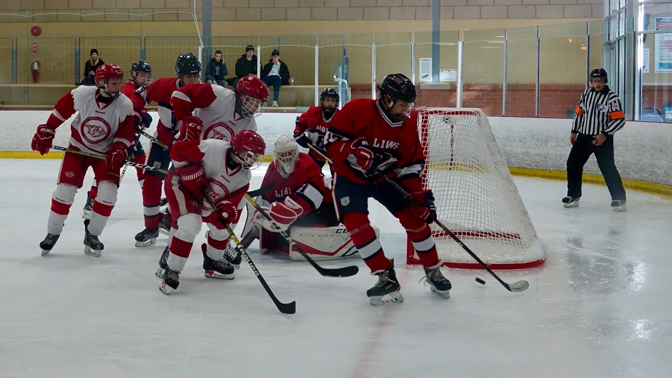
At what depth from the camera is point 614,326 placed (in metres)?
5.55

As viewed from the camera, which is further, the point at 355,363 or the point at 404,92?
the point at 404,92

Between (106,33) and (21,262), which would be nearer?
(21,262)

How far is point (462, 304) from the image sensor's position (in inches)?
244

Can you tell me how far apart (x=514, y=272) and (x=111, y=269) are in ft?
6.66

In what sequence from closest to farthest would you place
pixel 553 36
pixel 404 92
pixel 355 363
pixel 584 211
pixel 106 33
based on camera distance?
pixel 355 363 → pixel 404 92 → pixel 584 211 → pixel 553 36 → pixel 106 33

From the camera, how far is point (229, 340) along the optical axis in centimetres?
516

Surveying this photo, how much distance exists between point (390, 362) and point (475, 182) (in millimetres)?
3610

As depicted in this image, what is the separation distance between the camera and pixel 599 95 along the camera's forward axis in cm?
1166

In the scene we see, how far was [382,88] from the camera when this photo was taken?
19.8ft

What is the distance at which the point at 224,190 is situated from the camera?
6547mm

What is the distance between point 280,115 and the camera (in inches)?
739

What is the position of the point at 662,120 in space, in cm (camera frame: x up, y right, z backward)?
(62, 298, -1336)

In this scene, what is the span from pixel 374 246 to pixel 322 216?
1872 mm

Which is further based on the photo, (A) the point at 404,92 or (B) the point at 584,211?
(B) the point at 584,211

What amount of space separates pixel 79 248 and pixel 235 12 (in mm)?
15729

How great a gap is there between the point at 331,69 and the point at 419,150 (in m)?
13.1

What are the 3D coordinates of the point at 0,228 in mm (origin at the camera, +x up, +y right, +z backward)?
(-252, -2158, -9430)

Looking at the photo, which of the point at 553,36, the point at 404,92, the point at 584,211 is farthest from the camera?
the point at 553,36

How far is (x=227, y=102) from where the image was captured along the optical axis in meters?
7.68

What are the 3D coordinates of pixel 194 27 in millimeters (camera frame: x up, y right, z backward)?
(2514, -2205, -22750)

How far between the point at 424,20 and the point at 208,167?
56.3 ft

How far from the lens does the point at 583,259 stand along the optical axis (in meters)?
8.06
